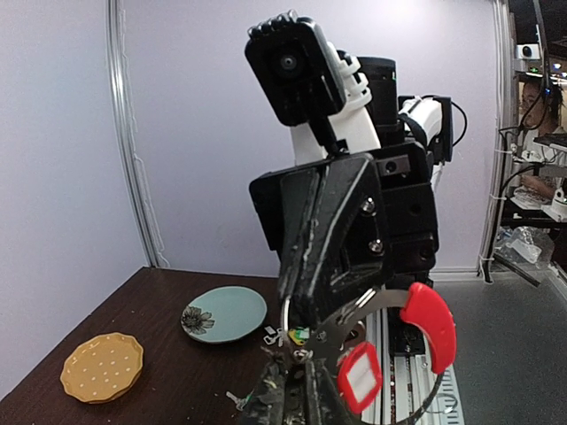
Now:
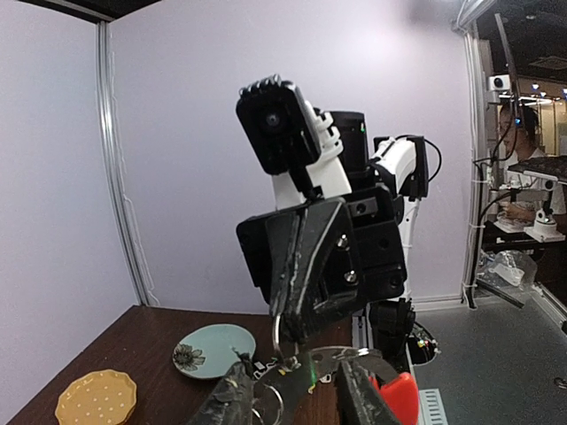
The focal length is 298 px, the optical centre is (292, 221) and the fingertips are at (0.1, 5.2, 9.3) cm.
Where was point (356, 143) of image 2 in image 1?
[386, 93]
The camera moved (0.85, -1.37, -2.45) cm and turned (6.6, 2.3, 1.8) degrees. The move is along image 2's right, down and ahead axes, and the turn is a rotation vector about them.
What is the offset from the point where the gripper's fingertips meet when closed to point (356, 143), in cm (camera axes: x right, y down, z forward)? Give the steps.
In image 1: (386, 93)
Lens distortion: too large to triangulate
Depth: about 23.5 cm
Right of the camera: about 5.3 cm
Down from the camera: about -6.3 cm
From the fingertips = (right, down, depth) - fingertips = (5.3, -6.3, 23.5) - (0.1, 5.2, 9.3) = (5.2, -11.5, 14.2) cm
Between the fingers? no
